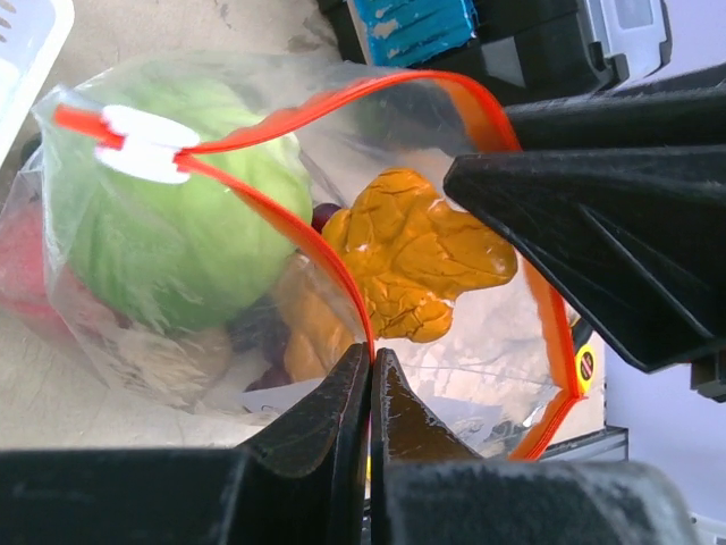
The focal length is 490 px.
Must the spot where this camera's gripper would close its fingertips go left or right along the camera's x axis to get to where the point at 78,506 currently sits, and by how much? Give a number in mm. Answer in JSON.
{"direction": "left", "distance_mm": 21}

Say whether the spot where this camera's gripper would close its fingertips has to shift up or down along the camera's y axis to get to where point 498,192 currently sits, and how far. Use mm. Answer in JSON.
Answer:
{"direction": "up", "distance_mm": 47}

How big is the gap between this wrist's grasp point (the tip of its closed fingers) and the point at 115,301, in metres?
0.120

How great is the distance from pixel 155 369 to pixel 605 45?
30.8 cm

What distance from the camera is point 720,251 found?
0.362 ft

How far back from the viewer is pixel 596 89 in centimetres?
29.3

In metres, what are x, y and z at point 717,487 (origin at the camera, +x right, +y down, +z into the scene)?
(0.504, 0.306, 0.653)

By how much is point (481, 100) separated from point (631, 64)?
0.791 feet

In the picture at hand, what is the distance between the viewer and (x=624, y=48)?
12.06 inches

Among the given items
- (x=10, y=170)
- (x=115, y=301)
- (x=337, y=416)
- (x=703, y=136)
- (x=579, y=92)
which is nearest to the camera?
(x=337, y=416)

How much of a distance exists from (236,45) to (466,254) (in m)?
0.293

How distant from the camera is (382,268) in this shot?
15.9cm

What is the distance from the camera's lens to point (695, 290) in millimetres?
119

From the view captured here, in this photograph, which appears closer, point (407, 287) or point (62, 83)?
point (407, 287)

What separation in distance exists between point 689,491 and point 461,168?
2.606 feet

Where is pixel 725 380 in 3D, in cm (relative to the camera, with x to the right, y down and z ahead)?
(9.5, 2.8, 12.1)

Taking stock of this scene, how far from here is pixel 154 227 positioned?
185mm

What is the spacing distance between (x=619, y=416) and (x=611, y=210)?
2.569ft

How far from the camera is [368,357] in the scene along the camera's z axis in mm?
133

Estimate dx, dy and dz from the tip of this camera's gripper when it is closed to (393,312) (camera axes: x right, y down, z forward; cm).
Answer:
(0.6, -1.2, 0.8)

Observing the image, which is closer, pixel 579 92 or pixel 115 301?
pixel 115 301

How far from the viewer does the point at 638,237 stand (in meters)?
0.119

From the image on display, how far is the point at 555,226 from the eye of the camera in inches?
5.10

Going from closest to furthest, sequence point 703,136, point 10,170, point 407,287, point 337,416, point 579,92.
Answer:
point 337,416
point 703,136
point 407,287
point 10,170
point 579,92

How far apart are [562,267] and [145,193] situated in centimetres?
14.4

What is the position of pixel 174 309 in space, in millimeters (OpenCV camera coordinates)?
(-76, 15, 203)

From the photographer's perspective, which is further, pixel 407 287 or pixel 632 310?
pixel 407 287
